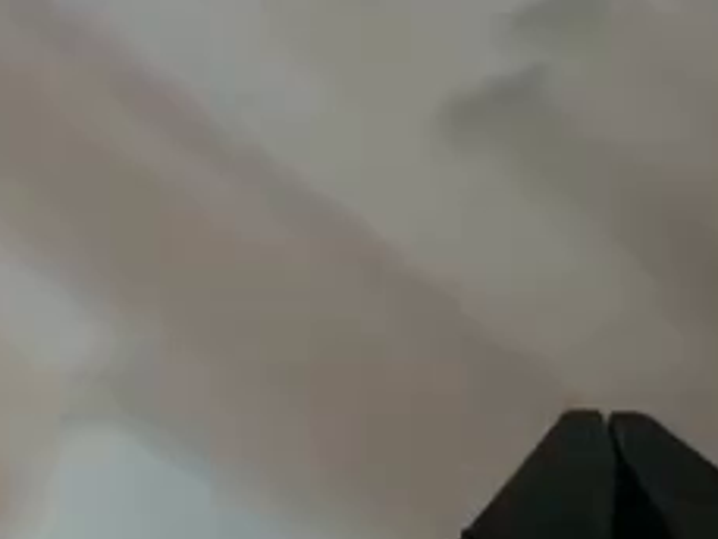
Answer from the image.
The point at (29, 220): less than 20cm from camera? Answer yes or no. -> Yes
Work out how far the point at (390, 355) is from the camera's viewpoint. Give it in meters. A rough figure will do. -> Approximately 0.13m
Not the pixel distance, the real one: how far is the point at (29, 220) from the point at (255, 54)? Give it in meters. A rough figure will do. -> Approximately 0.04m
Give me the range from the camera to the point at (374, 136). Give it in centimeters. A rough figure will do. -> Approximately 13cm
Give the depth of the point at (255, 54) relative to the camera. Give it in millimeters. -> Approximately 131mm
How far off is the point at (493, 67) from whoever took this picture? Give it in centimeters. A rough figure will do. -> Approximately 12cm
